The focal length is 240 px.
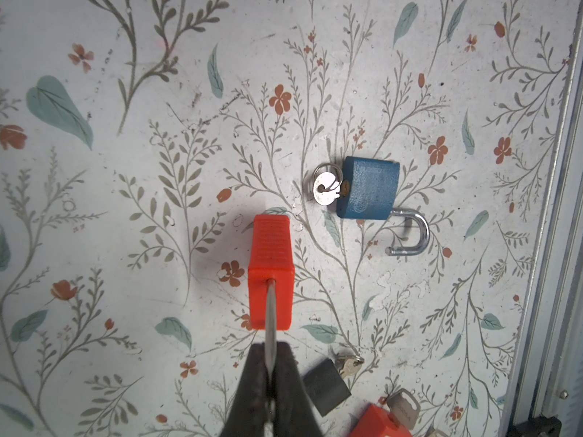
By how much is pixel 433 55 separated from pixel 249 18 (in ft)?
0.41

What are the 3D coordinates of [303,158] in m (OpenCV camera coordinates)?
(0.006, -0.036, 0.157)

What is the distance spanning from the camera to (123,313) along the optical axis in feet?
0.46

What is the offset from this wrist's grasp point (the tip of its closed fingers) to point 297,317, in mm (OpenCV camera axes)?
(13, 18, 86)

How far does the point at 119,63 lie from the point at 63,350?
155 millimetres

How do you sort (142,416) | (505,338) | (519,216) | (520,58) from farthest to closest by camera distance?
(505,338) > (519,216) > (520,58) > (142,416)

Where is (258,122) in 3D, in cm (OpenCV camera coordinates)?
(-2.0, -5.3, 14.3)

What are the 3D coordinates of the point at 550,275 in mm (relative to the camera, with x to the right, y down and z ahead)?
(248, 52, 262)

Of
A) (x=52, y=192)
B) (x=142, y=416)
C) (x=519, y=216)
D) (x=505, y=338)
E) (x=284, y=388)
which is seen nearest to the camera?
(x=284, y=388)

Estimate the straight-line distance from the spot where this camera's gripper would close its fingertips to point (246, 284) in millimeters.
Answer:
71

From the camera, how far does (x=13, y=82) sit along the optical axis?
0.337ft

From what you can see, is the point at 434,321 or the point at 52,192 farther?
the point at 434,321

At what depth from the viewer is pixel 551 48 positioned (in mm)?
205

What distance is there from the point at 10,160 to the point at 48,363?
110mm

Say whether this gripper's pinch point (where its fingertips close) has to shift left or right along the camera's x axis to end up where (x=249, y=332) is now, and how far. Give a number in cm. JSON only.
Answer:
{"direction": "left", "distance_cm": 2.1}

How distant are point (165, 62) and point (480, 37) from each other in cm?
20.9

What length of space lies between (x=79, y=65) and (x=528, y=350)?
43.3cm

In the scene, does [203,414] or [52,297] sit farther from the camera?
[203,414]

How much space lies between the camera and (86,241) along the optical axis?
126 mm

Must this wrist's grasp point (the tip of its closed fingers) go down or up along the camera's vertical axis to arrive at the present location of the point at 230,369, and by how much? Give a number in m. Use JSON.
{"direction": "down", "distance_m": 0.050}

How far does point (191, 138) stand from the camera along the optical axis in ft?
0.44

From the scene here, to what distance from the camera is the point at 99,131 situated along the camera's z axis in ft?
0.39

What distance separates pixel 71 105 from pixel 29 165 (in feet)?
0.12

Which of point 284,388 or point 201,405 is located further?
point 201,405

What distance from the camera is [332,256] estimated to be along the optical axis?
179 mm

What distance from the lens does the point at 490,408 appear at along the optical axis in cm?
27.9

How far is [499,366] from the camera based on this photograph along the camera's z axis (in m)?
0.27
